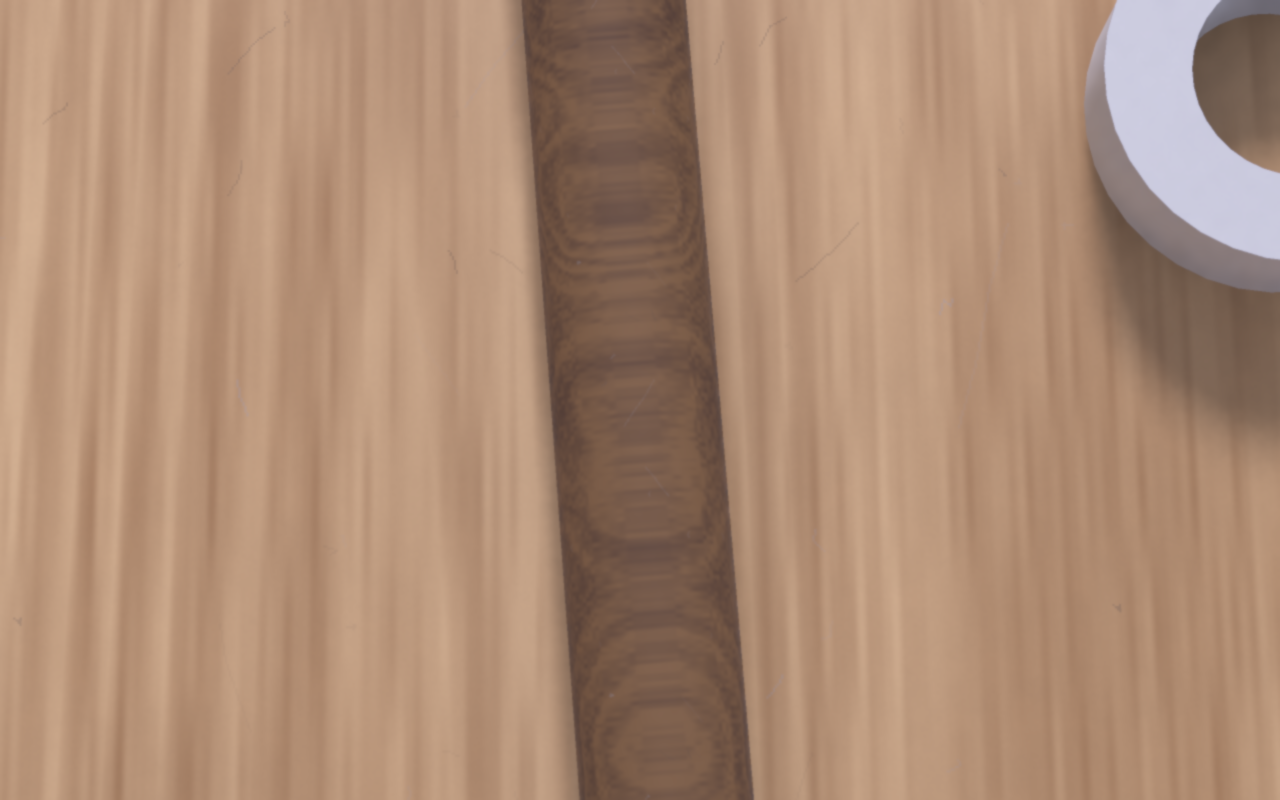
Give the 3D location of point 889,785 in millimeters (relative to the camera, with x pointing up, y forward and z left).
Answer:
(-57, 399, -37)

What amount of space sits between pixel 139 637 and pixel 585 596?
7.1 centimetres

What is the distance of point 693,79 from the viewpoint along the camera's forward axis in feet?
1.380

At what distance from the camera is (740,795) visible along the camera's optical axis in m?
0.379

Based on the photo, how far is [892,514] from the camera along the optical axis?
40.7 cm

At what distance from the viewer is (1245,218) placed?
0.396 metres

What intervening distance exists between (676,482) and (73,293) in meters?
0.102

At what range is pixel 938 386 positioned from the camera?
1.348 ft

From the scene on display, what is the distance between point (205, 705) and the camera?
40.2 centimetres

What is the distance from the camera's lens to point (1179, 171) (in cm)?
39.8

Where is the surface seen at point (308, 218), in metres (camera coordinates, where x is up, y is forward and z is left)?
(0.028, 0.416, 0.051)

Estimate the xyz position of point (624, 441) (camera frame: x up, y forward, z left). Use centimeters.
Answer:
(-0.6, 38.3, 0.2)

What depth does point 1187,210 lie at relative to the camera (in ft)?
1.301

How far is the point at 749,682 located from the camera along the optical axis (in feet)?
1.319

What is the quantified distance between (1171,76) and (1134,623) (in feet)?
0.269

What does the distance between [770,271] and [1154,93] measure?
2.51 inches

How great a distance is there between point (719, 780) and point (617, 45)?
0.354ft

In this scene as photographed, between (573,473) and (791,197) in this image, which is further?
(791,197)

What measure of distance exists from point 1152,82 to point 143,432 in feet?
0.529
